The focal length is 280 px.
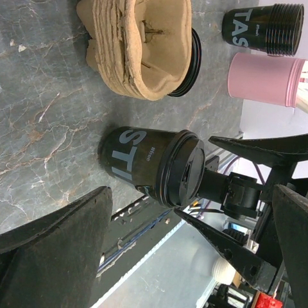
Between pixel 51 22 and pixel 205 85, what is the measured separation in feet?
1.098

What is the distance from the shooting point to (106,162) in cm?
33.2

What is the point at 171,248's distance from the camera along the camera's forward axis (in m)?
0.581

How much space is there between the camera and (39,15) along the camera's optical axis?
241mm

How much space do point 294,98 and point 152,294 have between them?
497mm

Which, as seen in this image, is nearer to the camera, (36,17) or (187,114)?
(36,17)

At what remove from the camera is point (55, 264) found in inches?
3.66

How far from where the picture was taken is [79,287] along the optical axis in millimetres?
110

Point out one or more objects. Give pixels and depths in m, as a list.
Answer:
- lidded cup [149,164]: 0.287 m

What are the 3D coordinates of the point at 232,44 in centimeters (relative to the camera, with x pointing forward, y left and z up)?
(53.7, -15.7, 22.0)

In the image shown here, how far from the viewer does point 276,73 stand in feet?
1.829

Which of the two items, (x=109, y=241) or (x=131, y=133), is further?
(x=109, y=241)

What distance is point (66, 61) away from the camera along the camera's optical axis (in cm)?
27.3

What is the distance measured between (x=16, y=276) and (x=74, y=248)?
0.033 metres

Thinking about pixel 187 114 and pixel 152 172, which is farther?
pixel 187 114

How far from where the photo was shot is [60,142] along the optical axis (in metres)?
0.291

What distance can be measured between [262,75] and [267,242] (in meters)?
0.448

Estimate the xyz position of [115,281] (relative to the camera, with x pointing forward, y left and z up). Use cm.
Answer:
(42.7, 5.7, -19.1)
